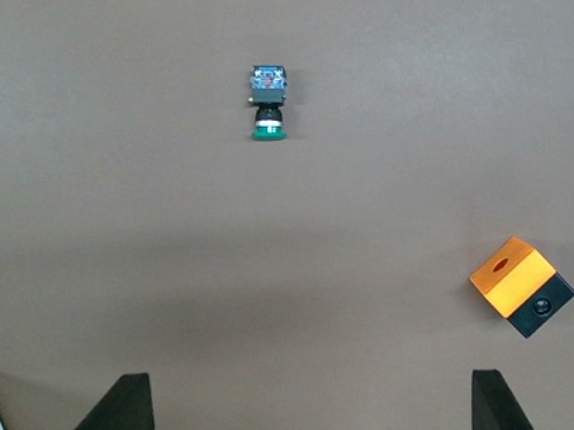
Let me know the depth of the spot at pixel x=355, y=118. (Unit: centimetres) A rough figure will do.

Approx. 61 cm.

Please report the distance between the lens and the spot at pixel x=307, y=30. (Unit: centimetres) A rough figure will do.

Approx. 60 cm.

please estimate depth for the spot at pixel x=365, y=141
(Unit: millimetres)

Approx. 611 mm.

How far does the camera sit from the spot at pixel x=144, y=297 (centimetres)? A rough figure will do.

Approx. 67 cm.

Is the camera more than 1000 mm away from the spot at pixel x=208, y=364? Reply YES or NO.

NO.

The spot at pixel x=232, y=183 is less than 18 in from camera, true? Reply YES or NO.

NO.

